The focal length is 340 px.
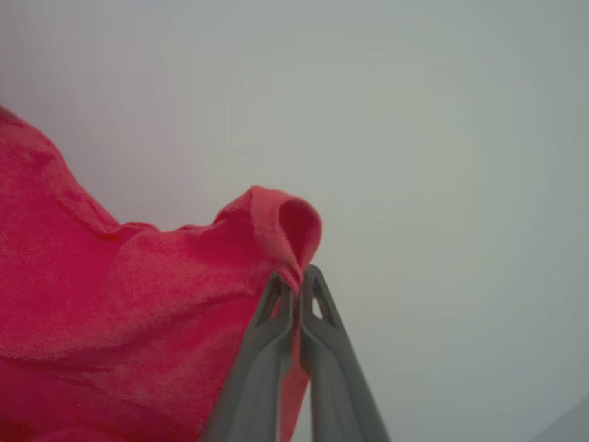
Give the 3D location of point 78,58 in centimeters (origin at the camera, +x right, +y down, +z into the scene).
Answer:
(-13.0, -9.8, 20.0)

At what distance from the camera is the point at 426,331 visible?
0.753 feet

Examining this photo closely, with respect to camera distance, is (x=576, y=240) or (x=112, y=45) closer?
(x=112, y=45)

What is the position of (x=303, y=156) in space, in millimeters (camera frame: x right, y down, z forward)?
(5, -37, 193)

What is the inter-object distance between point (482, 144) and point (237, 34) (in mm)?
196

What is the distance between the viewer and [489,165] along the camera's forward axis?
0.261 m

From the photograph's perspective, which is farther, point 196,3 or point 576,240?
point 576,240

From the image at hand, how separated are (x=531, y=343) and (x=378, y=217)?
150mm

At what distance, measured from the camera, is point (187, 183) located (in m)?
0.207

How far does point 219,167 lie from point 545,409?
0.306 metres

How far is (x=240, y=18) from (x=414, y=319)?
0.219 meters

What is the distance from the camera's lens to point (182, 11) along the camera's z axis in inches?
7.53

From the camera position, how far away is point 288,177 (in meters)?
0.197

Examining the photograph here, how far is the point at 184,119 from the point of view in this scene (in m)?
0.197

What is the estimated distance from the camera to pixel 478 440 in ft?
0.867

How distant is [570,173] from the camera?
26.7 cm

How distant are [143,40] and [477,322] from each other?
0.273 m

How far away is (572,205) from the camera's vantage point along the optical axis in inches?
10.64

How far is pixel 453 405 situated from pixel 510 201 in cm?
16.0

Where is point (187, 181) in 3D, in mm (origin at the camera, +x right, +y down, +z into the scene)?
(-65, -24, 207)
